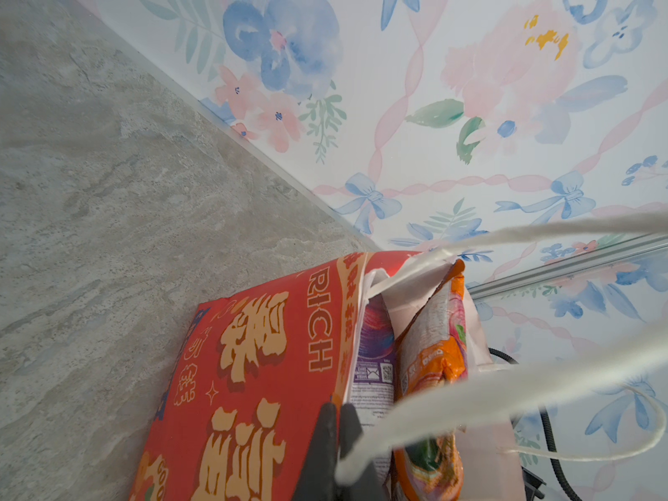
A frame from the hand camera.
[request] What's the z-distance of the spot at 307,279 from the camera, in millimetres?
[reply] 151 millimetres, roughly.
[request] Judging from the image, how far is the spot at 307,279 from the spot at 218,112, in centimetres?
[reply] roughly 40.2 centimetres
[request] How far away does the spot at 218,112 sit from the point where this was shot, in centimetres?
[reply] 44.7 centimetres or so.
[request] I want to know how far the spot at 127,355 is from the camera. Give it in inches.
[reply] The spot at 127,355 sits about 10.2 inches away.
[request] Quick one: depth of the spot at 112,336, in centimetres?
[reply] Approximately 25.7 centimetres.
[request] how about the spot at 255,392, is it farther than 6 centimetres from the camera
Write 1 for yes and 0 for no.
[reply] 1
